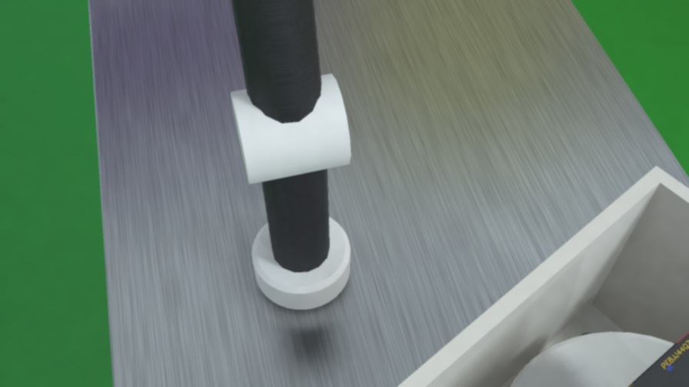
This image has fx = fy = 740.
What distance is the spot at (607, 193) from the camera at?
=> It's about 68.6 cm away.
Tell me which of the spot at (103, 374) and the spot at (260, 13) sits nearer to the lens.
=> The spot at (260, 13) is nearer.
Please tell me the depth of the spot at (478, 365) as seen from the camera.
=> Maybe 45.8 cm.
